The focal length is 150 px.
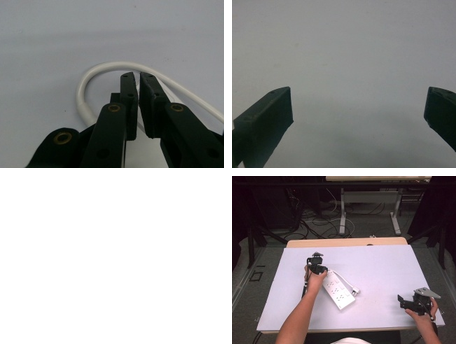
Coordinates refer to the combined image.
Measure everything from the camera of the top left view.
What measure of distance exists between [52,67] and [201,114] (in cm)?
15.3

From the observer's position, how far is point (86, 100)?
0.140 metres

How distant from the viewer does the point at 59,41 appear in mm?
154

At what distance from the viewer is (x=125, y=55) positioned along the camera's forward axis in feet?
0.520

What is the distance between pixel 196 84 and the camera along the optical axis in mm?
158

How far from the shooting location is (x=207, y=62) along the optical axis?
168mm

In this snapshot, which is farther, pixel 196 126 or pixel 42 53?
pixel 42 53

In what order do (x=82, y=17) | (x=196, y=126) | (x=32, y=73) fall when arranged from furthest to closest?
(x=82, y=17) → (x=32, y=73) → (x=196, y=126)

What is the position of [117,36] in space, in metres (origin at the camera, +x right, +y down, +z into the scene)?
(0.006, -0.052, 0.164)

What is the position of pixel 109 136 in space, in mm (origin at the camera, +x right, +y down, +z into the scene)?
(-1, 20, 58)

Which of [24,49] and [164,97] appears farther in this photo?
[24,49]

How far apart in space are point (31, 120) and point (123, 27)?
0.128 meters

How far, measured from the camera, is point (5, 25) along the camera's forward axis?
0.501 feet

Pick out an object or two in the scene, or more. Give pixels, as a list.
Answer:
- cord [83,92]

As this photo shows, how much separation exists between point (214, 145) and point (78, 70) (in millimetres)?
124

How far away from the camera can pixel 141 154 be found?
0.122 metres

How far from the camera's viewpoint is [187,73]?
160 mm

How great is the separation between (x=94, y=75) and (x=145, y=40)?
71 millimetres
